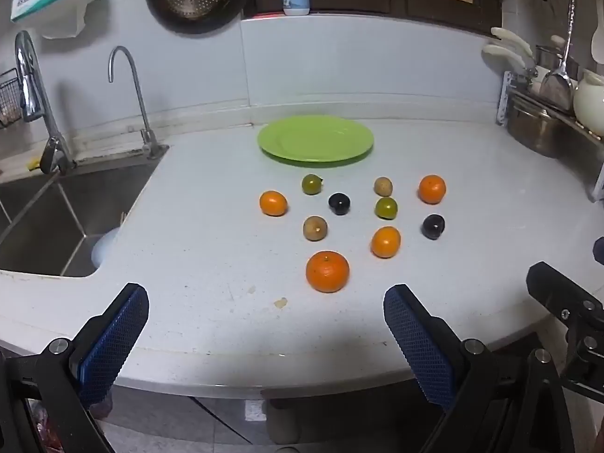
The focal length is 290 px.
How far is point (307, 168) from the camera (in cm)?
46.7
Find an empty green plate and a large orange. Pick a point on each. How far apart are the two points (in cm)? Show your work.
Empty green plate: pixel (315, 140), depth ≈ 54.5 cm
Large orange: pixel (328, 272), depth ≈ 25.3 cm
Difference across the image ≈ 19.1 cm
Depth difference = 54.5 - 25.3 = 29.2 cm
Distance = √(difference across the image² + depth difference²) = √(19.1² + 29.2²) = 34.9 cm
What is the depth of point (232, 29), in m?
0.53
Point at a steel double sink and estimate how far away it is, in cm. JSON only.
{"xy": [37, 215], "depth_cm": 52.4}
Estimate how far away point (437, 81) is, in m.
0.59
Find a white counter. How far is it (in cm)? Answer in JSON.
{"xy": [200, 252], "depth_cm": 32.7}
